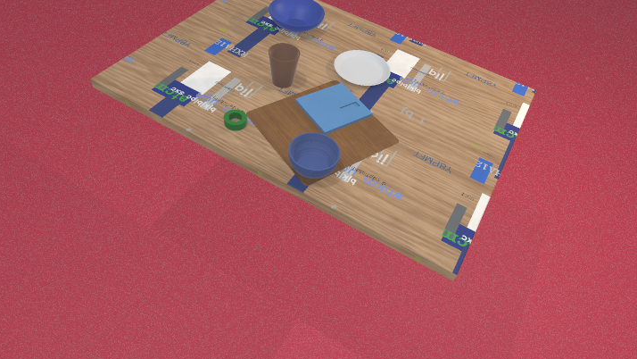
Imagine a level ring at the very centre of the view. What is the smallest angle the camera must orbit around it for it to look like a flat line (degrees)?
~50°

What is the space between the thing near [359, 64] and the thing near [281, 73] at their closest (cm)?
~12.1 cm

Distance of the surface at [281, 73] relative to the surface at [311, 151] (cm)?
~24.1 cm

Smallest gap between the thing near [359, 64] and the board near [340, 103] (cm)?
~1.4 cm

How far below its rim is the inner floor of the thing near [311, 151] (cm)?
~4.9 cm

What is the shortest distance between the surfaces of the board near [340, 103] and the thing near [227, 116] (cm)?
~14.2 cm

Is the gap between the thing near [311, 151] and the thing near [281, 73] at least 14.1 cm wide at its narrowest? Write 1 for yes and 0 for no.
1

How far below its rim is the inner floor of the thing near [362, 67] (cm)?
~0.9 cm

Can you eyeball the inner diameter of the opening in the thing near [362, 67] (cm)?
~15.4 cm

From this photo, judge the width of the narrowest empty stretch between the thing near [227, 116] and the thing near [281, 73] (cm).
~14.3 cm

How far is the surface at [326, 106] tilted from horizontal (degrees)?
~0°

